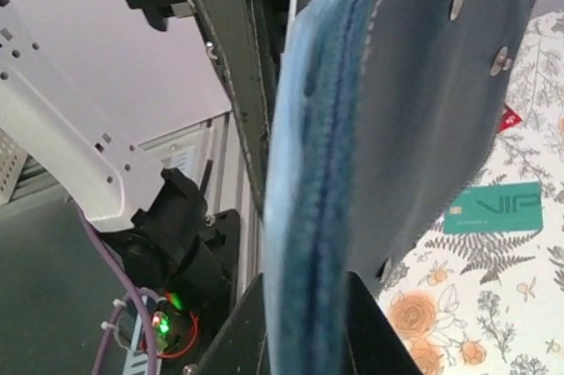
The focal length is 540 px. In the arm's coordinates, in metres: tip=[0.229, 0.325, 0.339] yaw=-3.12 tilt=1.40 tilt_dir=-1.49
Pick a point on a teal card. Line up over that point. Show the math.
Teal card: pixel (500, 208)
Where the gripper would land: below the image
Error right in the image ≈ 0.056 m
Error up in the image ≈ 0.289 m
Image right, in the arm's axes = (cos(yaw), sin(yaw)) = (cos(-3.12), sin(-3.12)) = (-1.000, -0.022)
Image up, in the arm's axes = (-sin(yaw), cos(yaw)) = (0.022, -1.000)
Move = error right · image right + error up · image up = 0.056 · (-1.000, -0.022) + 0.289 · (0.022, -1.000) = (-0.050, -0.290) m
Goal = tip + move = (0.229, 0.325) + (-0.050, -0.290) = (0.179, 0.035) m
Distance to move = √((-0.050)² + (-0.290)²) = 0.294 m
Lined up already (within 0.02 m)? 0.294 ≥ 0.02, so no
